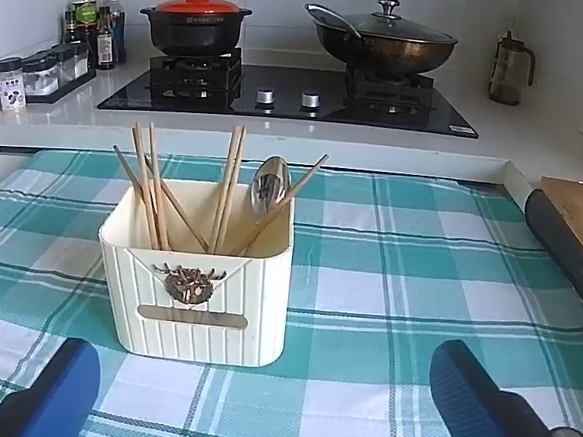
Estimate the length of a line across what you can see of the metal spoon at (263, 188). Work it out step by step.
Real span ~ 5.2 cm
Endpoints: (250, 203), (286, 166)
Apparent span = sqrt((286 - 250)**2 + (203 - 166)**2) = 52 px
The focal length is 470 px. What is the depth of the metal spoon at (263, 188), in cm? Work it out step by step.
Distance = focal length * real span / apparent span = 470 * 5.2 / 52 = 47.0 cm
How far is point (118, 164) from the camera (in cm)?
77.9
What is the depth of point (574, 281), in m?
0.489
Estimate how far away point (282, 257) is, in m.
0.366
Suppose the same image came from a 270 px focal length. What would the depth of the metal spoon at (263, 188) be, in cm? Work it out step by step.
Distance = focal length * real span / apparent span = 270 * 5.2 / 52 = 27.0 cm
